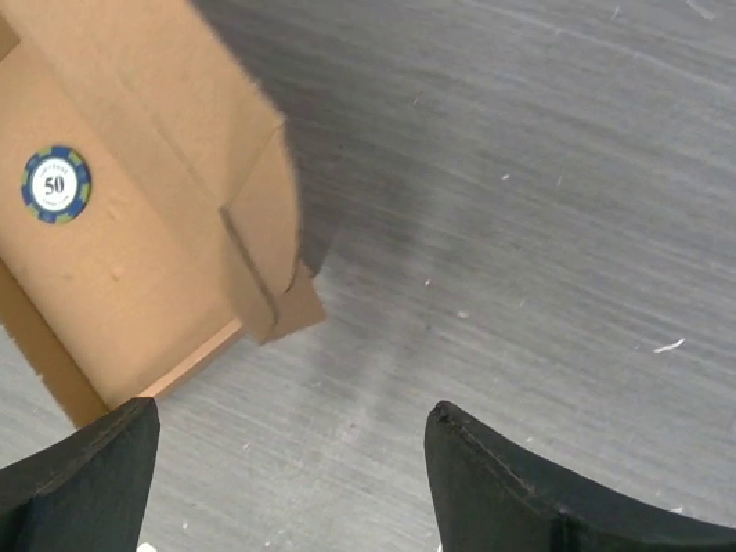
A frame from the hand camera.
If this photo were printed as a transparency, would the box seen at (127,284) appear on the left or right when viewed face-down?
right
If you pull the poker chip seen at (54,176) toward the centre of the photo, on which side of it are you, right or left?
right
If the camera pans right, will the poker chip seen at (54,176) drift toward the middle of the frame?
no
